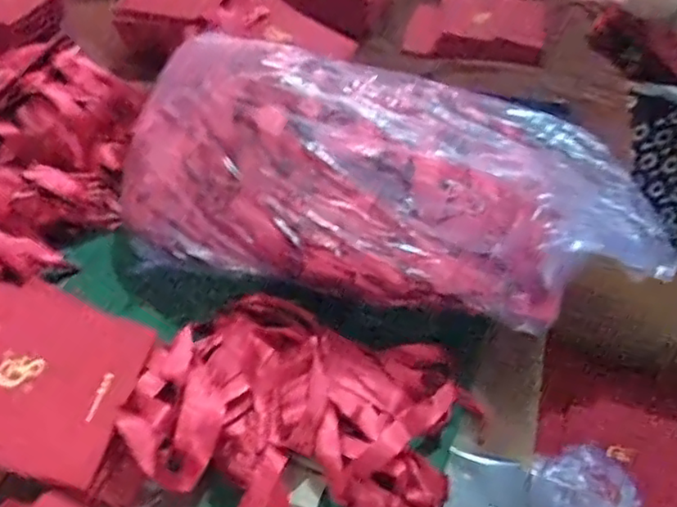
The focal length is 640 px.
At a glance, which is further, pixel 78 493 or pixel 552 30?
pixel 552 30

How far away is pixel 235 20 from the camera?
782 millimetres

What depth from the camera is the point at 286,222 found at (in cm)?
53.1

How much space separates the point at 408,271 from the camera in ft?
1.670

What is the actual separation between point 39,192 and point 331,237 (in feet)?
1.042

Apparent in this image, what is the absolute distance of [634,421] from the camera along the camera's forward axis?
2.811 ft

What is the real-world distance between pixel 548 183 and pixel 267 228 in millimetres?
233

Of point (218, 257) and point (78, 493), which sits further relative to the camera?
point (218, 257)

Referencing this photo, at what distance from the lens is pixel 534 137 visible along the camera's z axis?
57.2 cm

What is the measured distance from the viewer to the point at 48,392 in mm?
510

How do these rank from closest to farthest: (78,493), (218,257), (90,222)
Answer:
1. (78,493)
2. (218,257)
3. (90,222)

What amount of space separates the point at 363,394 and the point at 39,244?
1.151 feet

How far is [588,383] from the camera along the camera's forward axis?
85.1 cm

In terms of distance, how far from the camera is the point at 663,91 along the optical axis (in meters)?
0.879

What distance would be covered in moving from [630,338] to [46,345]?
0.669 m

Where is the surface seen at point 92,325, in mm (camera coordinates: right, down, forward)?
(-210, 61, 552)

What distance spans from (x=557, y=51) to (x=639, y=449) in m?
0.616

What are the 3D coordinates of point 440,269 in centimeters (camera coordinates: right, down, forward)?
(7.9, 1.2, 50.2)

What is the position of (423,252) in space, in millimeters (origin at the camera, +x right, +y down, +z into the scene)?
(67, -1, 506)

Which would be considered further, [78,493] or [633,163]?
[633,163]

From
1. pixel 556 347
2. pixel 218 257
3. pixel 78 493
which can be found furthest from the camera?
pixel 556 347

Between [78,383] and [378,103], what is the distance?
341 mm

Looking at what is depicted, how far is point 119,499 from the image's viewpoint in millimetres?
486
